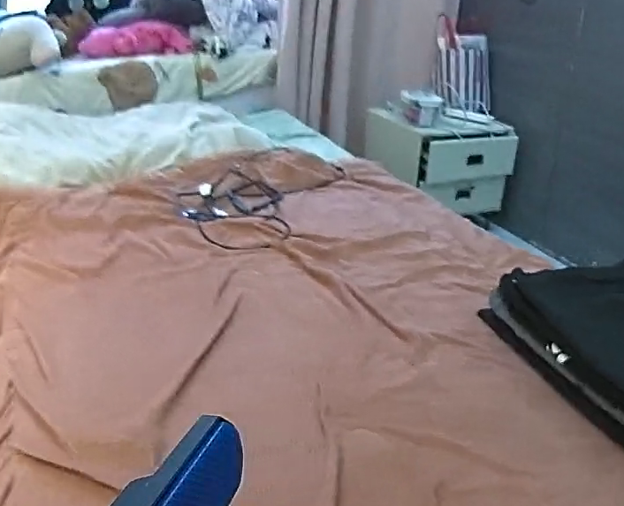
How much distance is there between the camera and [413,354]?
64.1cm

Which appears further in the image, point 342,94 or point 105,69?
point 342,94

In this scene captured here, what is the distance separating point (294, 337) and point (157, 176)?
601 mm

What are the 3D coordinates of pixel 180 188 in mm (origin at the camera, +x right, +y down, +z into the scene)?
(-272, -128, 1083)

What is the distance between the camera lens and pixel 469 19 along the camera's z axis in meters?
1.897

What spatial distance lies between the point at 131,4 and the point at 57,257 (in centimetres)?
139.7

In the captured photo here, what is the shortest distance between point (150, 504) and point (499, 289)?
2.069ft

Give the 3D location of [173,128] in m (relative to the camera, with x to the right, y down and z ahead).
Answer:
(-0.352, -0.298, 1.287)

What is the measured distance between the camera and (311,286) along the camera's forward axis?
79.3 centimetres

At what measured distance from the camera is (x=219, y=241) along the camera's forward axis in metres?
0.923

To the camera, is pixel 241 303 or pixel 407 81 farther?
pixel 407 81

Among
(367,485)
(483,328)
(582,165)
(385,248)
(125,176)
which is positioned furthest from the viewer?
(582,165)

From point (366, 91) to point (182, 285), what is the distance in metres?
1.320

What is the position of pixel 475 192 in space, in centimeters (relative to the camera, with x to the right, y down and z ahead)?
(55.8, -21.3, 179.8)

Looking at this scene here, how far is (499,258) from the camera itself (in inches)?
33.92

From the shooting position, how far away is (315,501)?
44.7cm

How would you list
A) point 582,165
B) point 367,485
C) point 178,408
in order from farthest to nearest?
1. point 582,165
2. point 178,408
3. point 367,485

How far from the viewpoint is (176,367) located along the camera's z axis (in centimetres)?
62.7

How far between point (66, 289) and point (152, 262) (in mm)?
151

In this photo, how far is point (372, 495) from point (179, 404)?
0.237 meters

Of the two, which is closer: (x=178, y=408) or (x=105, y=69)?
(x=178, y=408)

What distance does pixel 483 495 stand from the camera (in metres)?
0.439

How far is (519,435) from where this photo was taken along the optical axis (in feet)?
1.655
